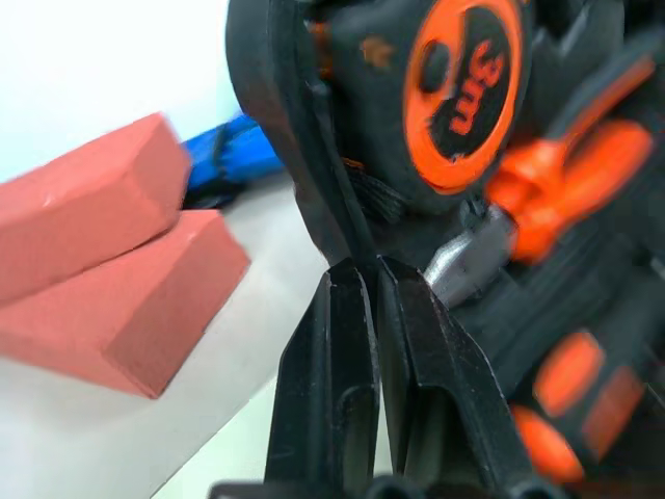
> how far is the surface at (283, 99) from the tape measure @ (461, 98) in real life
41 millimeters.
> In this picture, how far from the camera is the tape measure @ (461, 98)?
86 millimeters.
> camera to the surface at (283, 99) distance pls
68 millimeters.
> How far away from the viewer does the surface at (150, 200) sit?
223 millimeters.
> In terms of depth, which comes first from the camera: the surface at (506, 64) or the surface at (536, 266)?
The surface at (506, 64).
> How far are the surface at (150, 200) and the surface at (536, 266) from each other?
191 millimeters.
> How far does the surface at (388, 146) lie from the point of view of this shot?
82 millimeters.
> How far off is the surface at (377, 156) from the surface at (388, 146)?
3 millimeters.
